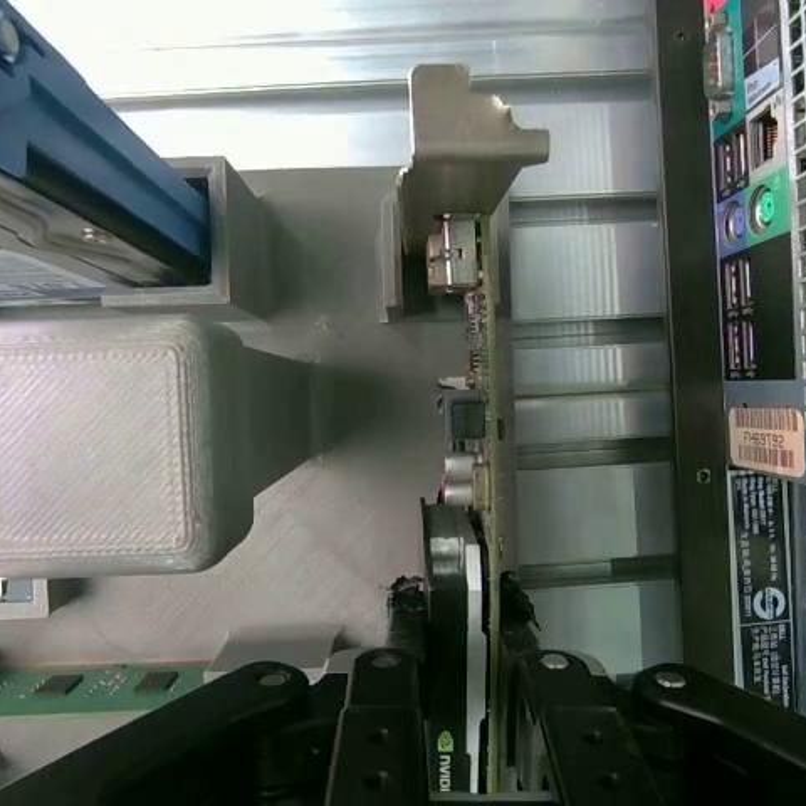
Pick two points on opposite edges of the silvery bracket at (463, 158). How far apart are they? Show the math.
Real size ≈ 1.9 cm
Edge pixels: (412, 158), (546, 158)
Apparent size = 546 - 412 = 134 px
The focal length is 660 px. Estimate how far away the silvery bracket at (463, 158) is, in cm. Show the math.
Depth = focal length × real size / apparent size = 660 × 1.9 / 134 = 9.4 cm
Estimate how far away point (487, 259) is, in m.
0.129
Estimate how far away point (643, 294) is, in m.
0.218
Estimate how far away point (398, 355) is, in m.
0.213
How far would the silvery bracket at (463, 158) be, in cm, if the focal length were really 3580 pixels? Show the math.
Depth = focal length × real size / apparent size = 3580 × 1.9 / 134 = 50.8 cm
